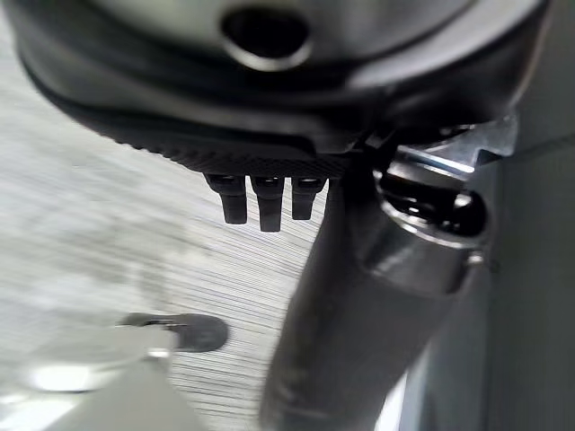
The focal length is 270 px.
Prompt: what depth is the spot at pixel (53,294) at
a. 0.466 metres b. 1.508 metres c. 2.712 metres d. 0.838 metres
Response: a

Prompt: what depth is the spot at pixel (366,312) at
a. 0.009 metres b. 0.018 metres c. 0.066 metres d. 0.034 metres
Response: c

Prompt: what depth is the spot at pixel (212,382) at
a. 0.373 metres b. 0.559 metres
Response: b

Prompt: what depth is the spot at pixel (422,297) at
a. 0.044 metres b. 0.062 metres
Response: b

